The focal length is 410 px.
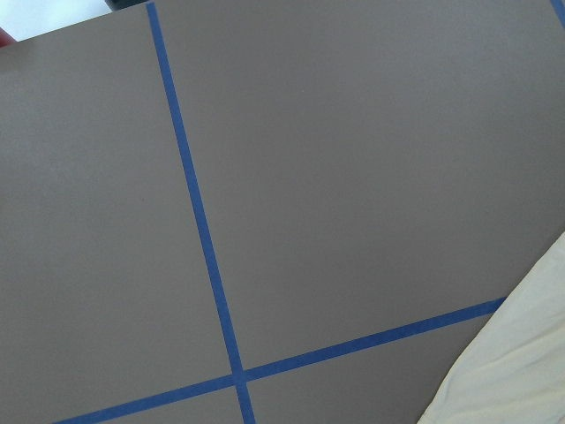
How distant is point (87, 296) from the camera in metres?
0.385

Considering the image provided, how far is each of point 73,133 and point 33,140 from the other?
1.72 inches

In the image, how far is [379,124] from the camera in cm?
39.7

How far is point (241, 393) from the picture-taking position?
0.359 metres

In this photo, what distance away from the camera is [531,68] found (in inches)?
15.64

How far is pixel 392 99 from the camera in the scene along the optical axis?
401 millimetres

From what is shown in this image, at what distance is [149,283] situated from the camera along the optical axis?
1.258 feet

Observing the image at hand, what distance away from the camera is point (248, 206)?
1.283 feet

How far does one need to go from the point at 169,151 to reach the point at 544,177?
0.355 m

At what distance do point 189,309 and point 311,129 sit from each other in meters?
0.206

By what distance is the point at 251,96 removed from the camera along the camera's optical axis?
0.413 m

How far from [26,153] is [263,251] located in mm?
265

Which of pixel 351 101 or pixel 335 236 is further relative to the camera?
pixel 351 101

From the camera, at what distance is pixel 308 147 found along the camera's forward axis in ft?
1.306

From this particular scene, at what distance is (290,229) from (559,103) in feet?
0.924

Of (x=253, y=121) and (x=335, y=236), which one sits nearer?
(x=335, y=236)

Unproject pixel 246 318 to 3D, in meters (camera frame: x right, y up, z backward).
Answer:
(-0.033, -0.094, -0.371)

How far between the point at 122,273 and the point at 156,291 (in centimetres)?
3.8

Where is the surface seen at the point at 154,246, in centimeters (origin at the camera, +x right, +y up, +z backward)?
(-12.2, -3.0, -39.0)

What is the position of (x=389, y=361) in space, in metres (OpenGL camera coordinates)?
(0.092, -0.127, -0.355)

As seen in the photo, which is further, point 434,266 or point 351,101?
point 351,101
